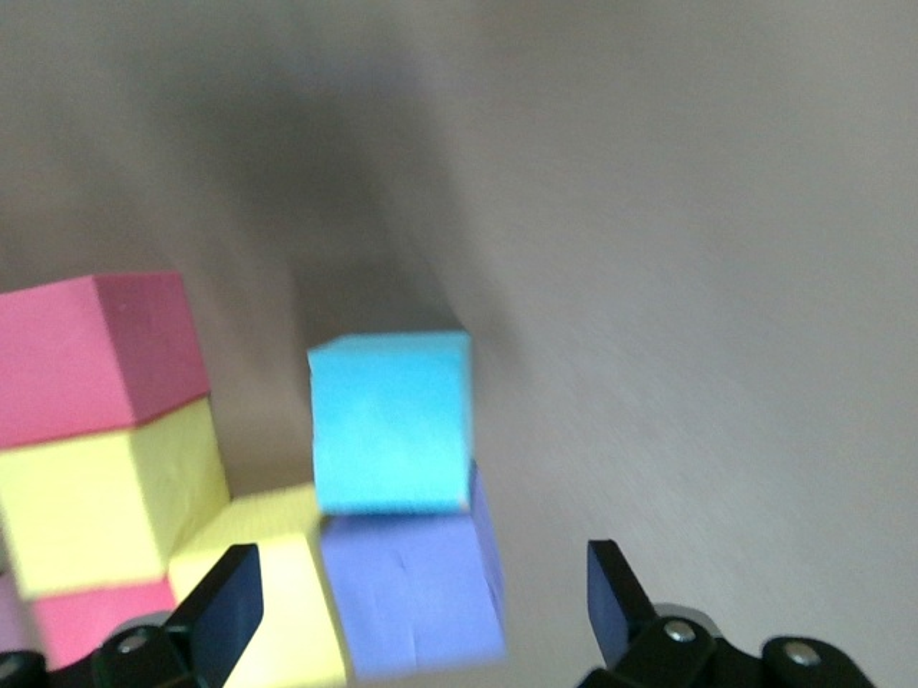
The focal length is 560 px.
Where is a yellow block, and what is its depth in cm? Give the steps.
Pixel: (101, 508)
Edges: (96, 434), (135, 582)
Span in pixels = √((135 - 96)² + (582 - 434)²) = 153 px
Physical span ≈ 6.0 cm
Depth = focal length · physical span / span in pixels = 560 · 6.0 / 153 = 22.0 cm
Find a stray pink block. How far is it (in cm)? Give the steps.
Pixel: (101, 351)
Edges: (81, 279), (107, 430)
Span in pixels = √((107 - 81)² + (430 - 279)²) = 153 px
Physical span ≈ 5.7 cm
Depth = focal length · physical span / span in pixels = 560 · 5.7 / 153 = 20.9 cm
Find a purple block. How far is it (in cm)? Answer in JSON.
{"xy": [416, 581], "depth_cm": 21.6}
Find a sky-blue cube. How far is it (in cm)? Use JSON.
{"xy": [390, 393], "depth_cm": 19.4}
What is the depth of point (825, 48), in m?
0.233
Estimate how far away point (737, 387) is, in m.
0.255
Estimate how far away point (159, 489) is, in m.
0.218
